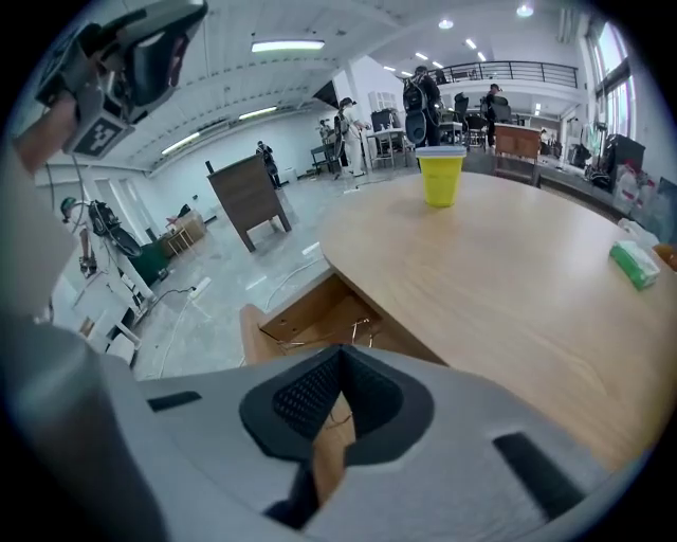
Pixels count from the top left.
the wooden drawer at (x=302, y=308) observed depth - 22.7 centimetres.
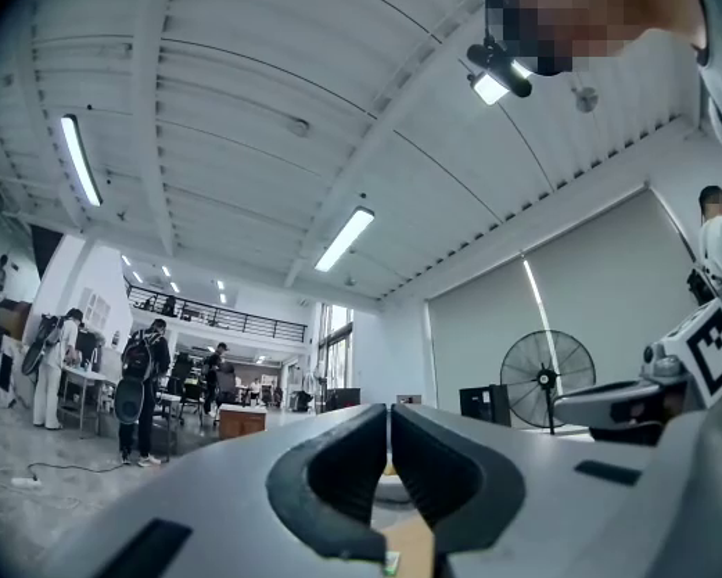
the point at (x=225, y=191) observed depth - 200.9 centimetres.
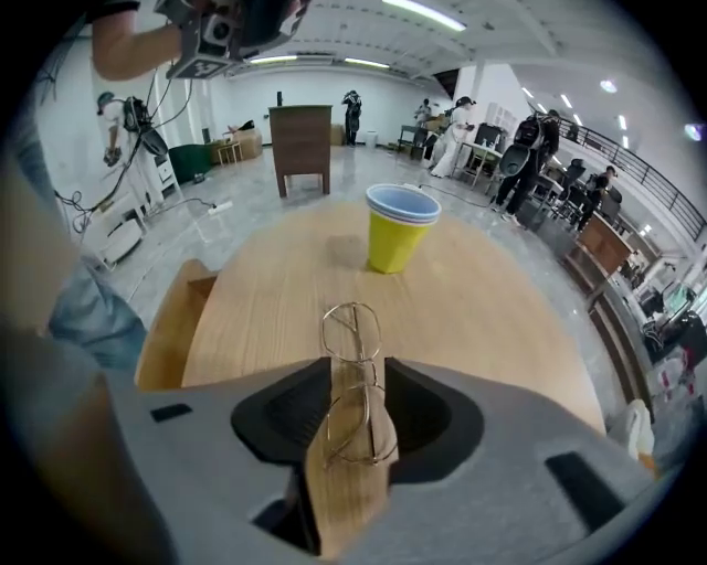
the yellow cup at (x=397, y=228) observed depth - 14.2 centimetres.
